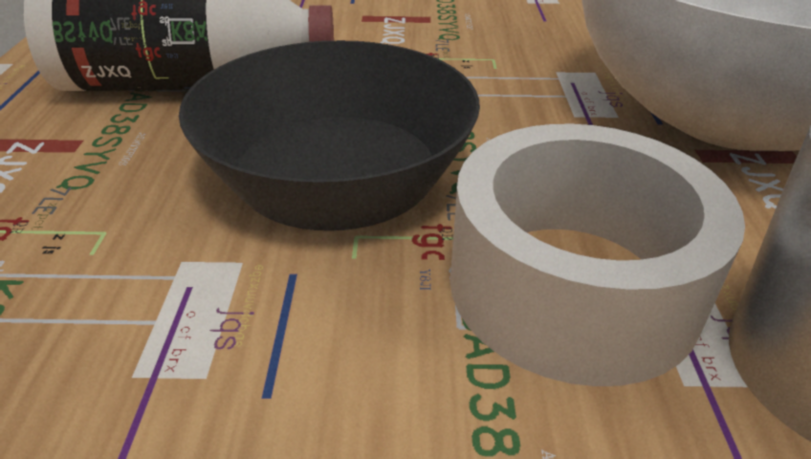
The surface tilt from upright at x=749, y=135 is 43°.
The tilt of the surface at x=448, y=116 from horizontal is 63°.
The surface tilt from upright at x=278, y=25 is 25°.
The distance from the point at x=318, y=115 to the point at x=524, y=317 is 0.201 meters.
